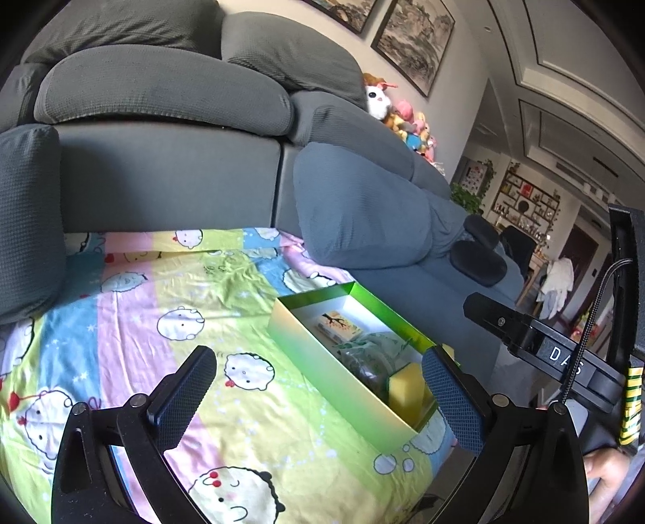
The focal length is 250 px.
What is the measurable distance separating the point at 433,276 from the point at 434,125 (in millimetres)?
1100

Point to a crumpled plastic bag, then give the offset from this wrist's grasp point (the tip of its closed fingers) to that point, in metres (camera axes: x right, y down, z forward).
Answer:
[370, 356], offset (0.064, 0.067, 0.168)

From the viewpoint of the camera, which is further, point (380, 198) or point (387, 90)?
point (387, 90)

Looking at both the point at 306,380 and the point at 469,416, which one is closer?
the point at 469,416

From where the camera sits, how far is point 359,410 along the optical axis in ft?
0.865

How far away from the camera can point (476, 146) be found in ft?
11.517

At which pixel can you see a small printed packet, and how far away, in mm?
(337, 327), 412 mm

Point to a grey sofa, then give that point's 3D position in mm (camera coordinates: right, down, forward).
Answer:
(169,161), at (-341, -259, 447)

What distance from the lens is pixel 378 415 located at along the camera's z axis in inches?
9.65

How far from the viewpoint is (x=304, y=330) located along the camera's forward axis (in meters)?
0.313

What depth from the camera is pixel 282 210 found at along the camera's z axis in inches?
28.05

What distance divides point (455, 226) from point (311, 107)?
43.10 inches

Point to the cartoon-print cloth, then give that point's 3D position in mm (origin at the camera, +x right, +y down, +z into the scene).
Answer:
(250, 403), at (-86, 156, 267)

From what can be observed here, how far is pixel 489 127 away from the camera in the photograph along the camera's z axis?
8.796 ft

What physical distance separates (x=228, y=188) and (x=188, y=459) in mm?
581

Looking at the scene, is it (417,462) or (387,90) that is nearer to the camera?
(417,462)

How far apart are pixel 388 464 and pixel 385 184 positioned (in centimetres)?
72.6

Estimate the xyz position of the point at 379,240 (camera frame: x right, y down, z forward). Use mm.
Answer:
(178, -107, 723)

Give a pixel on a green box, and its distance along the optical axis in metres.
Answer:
(322, 362), 0.298 metres

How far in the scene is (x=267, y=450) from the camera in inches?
8.69

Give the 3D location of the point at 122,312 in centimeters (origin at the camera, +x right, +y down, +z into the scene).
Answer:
(-32.2, 6.0, 30.7)

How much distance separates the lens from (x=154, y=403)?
0.062 metres
